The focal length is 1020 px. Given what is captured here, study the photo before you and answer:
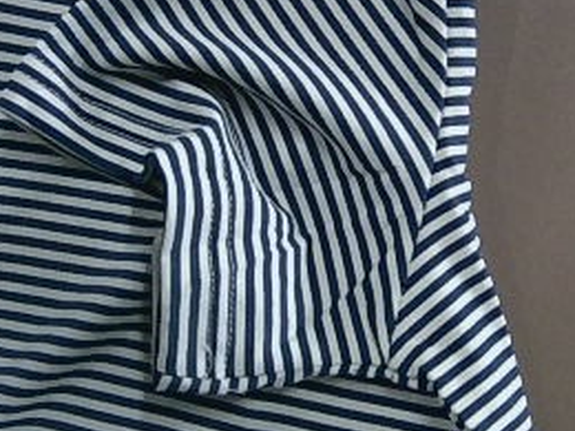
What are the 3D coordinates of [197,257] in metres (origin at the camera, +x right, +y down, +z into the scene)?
(-0.027, 0.013, 0.311)

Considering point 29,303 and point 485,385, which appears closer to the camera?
point 485,385

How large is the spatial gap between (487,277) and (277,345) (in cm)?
7.0

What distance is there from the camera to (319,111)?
32.4 cm

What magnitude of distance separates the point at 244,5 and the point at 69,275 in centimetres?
10.6

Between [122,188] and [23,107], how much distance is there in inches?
1.61

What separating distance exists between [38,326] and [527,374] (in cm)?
16.0

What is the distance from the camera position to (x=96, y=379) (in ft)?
1.10

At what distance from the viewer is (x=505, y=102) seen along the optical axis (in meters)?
0.33

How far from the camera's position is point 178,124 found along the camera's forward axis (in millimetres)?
332

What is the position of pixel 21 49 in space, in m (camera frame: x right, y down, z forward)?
(-0.088, -0.055, 0.346)

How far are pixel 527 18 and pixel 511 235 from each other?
72mm

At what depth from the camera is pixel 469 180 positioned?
335mm

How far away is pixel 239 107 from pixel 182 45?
2.7 centimetres

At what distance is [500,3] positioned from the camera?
1.099 ft

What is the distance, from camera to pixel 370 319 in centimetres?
32.6

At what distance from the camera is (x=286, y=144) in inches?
13.22

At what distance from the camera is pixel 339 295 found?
32.9 cm

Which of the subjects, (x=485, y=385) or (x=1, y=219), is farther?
(x=1, y=219)

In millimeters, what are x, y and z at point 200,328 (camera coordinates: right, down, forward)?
(-27, 35, 317)
